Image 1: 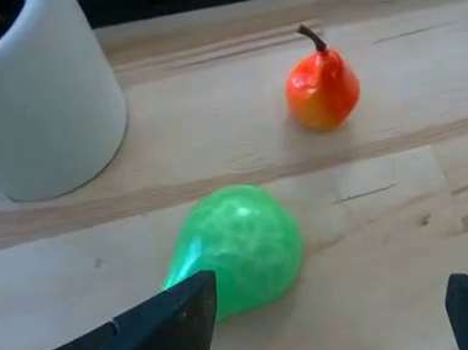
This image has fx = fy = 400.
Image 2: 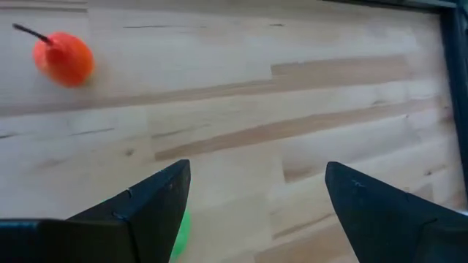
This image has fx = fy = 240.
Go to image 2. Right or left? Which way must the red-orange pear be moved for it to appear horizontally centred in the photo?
right
